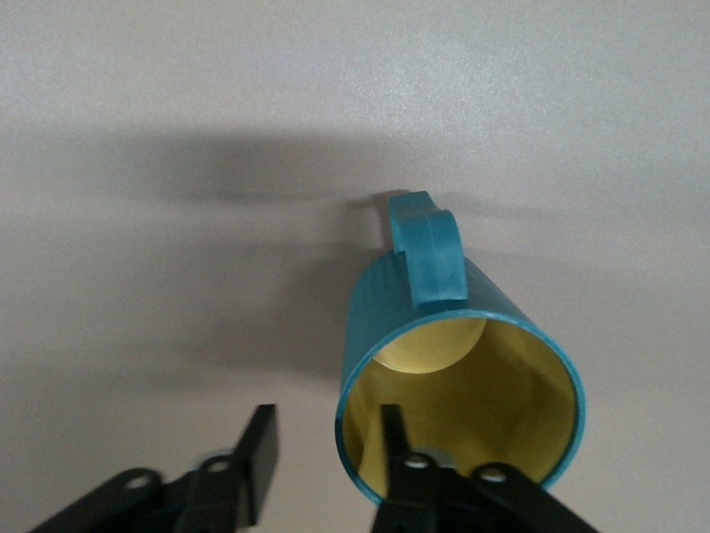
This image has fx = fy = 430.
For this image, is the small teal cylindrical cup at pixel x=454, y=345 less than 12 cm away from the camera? No.
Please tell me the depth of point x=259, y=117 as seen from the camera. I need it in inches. 7.8 in.
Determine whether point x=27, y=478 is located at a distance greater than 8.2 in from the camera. Yes.
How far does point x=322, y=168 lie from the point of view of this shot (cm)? 20.4 cm.
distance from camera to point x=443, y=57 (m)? 0.188 m.
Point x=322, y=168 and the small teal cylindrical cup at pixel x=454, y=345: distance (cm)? 11.2 cm.
